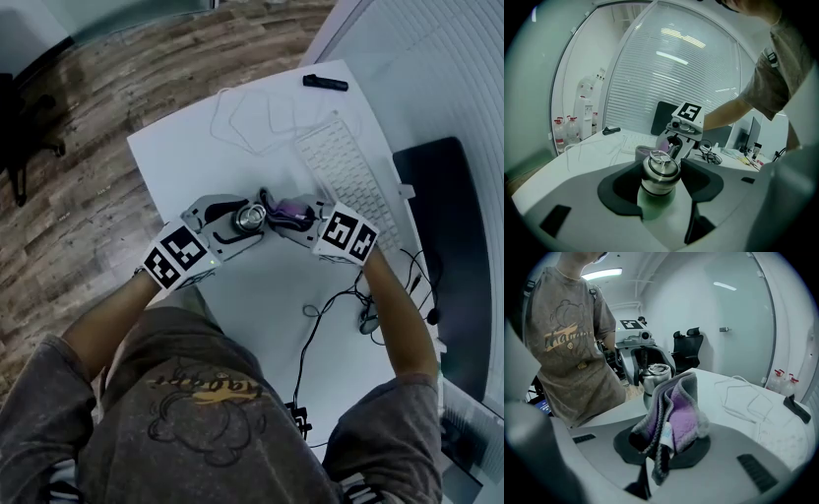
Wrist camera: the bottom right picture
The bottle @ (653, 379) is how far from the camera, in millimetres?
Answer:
103mm.
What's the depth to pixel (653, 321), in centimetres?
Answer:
251.1cm.
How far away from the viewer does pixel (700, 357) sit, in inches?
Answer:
65.8in.
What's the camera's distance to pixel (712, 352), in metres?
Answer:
1.362m.
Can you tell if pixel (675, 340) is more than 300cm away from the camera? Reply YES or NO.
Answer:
NO.
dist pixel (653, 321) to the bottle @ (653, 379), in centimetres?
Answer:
328.0cm.
